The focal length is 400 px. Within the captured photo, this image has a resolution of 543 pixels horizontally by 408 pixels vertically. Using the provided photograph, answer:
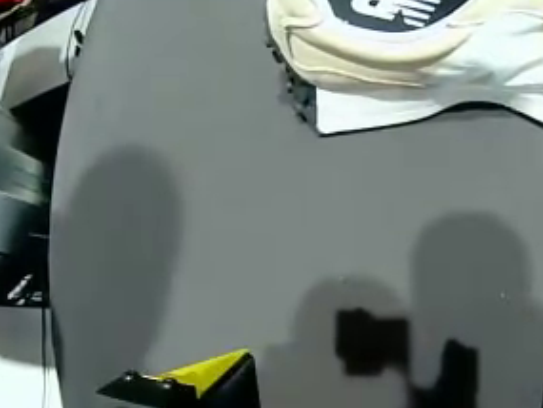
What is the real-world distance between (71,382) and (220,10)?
333mm

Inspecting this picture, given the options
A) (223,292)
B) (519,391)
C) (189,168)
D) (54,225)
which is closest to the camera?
(519,391)

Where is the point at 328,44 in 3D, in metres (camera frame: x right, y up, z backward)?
(0.025, 0.079, -0.190)

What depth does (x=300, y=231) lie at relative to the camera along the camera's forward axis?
25.5 cm

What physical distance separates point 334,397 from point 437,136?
0.179 metres

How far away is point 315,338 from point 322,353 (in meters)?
0.010

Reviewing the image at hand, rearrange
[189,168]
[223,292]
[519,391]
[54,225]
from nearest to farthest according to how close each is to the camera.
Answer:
[519,391] → [223,292] → [189,168] → [54,225]

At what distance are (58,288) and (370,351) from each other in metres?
0.262

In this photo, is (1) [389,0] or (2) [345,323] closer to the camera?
(1) [389,0]

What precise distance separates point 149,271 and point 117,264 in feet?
0.108

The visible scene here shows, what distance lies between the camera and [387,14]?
7.50 inches

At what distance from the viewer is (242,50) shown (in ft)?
0.996

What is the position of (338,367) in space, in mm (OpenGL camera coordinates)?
(36, -99, -229)

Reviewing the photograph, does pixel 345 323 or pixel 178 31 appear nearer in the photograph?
pixel 345 323

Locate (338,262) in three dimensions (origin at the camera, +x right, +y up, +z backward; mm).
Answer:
(40, -36, -243)

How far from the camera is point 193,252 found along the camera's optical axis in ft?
0.905

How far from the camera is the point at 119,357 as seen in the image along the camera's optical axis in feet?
0.915

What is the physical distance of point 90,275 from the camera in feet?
0.991

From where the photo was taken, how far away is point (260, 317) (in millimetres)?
251

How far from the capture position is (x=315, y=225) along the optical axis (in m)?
0.253

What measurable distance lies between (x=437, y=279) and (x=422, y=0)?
0.164m

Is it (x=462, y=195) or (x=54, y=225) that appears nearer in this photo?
(x=462, y=195)

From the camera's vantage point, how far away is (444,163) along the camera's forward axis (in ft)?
0.774
